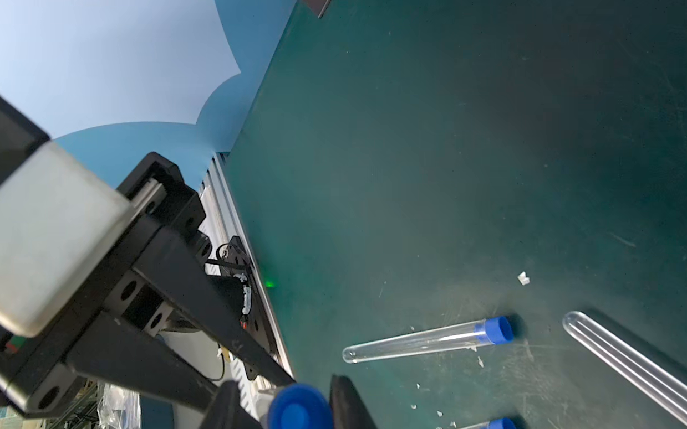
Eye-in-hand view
The surface at column 413, row 350 farther than the surface at column 179, row 387 by? Tell me briefly. Answer: By about 205 millimetres.
So how far is the surface at column 103, row 69 from the surface at column 179, row 387? Tell me briefly. Answer: I get 574 millimetres.
Tell me the distance from the viewpoint to the surface at column 470, row 13. Tell me briefly. Answer: 335 millimetres or so.
How far from the surface at column 413, row 350 is the surface at column 369, row 58? Tell me briefly. Answer: They're about 284 millimetres apart.
